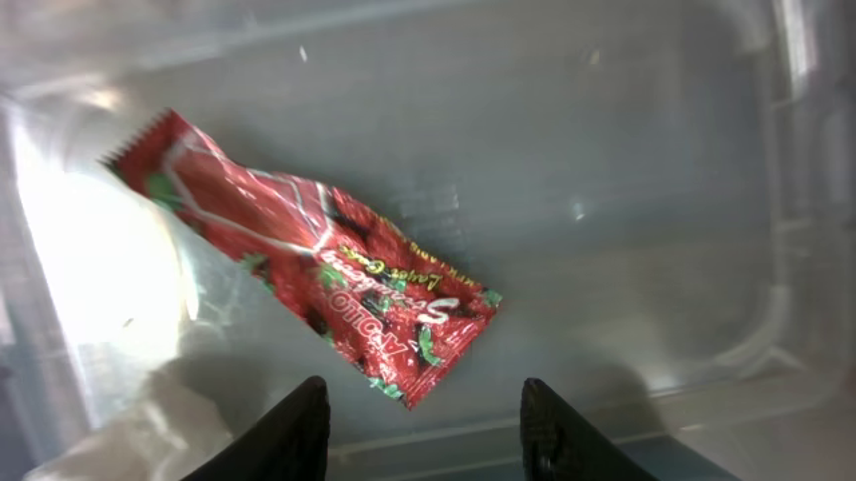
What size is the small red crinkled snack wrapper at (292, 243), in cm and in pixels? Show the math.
Actual size ≈ 13.6 cm
Opposite edges: (138, 140), (459, 355)
Size in pixels = √((459 − 138)² + (355 − 140)²) = 386 px
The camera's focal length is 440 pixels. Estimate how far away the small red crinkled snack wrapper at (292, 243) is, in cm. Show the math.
Depth = focal length × actual size / size in pixels = 440 × 13.6 / 386 = 15.5 cm
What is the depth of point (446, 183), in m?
0.166
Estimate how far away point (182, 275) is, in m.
0.170
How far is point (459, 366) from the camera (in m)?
0.175
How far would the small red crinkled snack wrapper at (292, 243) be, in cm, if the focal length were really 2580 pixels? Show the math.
Depth = focal length × actual size / size in pixels = 2580 × 13.6 / 386 = 90.9 cm
